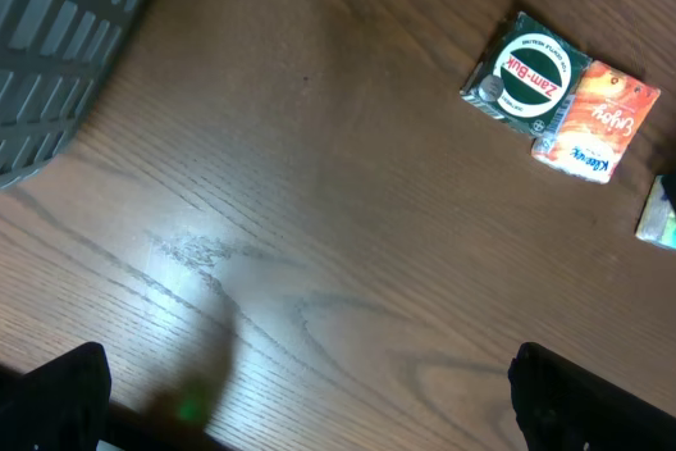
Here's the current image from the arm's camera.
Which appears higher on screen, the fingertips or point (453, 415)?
the fingertips
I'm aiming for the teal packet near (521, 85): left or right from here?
right
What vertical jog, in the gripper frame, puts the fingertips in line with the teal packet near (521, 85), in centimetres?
up by 3.1 cm
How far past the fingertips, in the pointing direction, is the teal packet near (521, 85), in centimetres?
about 23.1 cm
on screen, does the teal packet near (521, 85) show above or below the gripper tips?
above
